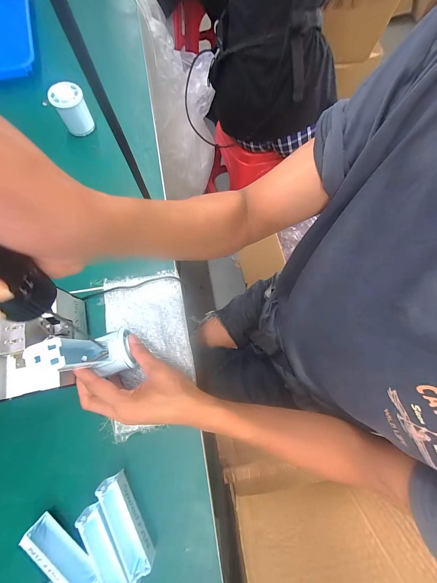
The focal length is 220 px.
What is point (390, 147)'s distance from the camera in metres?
0.182

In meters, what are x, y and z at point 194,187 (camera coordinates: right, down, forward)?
(-0.109, -0.453, 0.993)

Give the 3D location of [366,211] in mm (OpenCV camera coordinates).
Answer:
(136, -73, 212)

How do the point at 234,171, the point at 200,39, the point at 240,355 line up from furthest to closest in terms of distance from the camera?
the point at 200,39
the point at 234,171
the point at 240,355

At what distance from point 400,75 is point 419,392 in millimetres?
245

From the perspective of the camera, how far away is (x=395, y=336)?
0.689ft

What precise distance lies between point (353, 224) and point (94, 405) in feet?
1.144

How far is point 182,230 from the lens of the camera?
0.689 feet

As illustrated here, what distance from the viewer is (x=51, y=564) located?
0.235 m

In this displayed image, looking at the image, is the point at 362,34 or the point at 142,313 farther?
the point at 362,34

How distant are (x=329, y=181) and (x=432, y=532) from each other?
1.094 feet

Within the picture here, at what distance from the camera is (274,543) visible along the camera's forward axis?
272mm

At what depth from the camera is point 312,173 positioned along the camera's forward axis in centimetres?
22.8

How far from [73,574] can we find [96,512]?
67 millimetres

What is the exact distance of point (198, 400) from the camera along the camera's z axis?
0.267 m

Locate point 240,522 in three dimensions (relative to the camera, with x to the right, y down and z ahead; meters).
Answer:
(0.029, 0.313, 0.289)

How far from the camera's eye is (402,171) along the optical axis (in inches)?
7.08

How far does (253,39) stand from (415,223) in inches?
26.07

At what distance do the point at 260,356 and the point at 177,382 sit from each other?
26.6 cm

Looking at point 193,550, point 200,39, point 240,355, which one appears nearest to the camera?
point 193,550

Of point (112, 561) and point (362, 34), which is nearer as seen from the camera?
point (112, 561)

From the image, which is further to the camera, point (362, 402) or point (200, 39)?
point (200, 39)

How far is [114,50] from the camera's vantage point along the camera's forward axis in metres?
0.523
